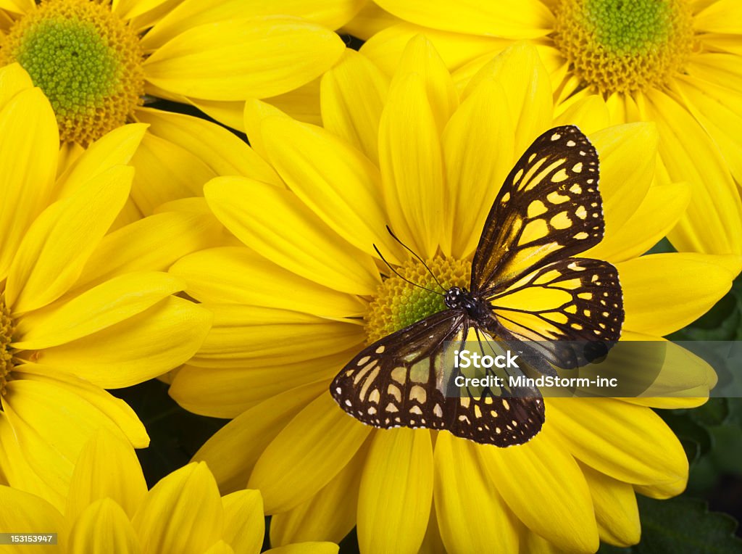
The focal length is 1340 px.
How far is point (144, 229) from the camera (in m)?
0.25
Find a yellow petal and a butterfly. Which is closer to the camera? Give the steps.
Yellow petal: at (243, 58), depth ≈ 27.0 cm
Butterfly: at (495, 312), depth ≈ 24.2 cm
Depths: 24.2 < 27.0
Answer: butterfly
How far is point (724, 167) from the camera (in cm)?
27.3
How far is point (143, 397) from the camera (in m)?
0.29
